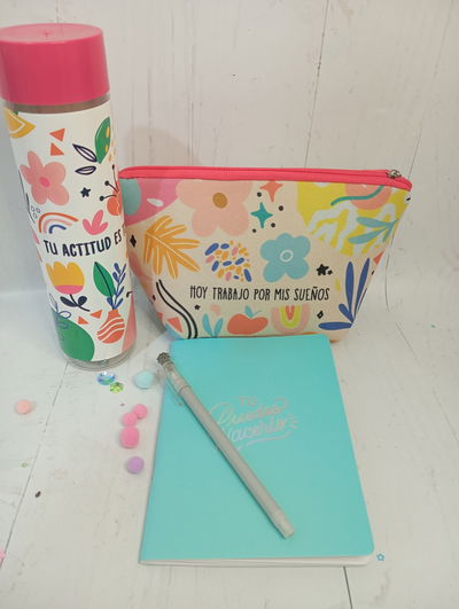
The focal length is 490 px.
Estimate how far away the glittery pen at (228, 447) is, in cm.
31.3
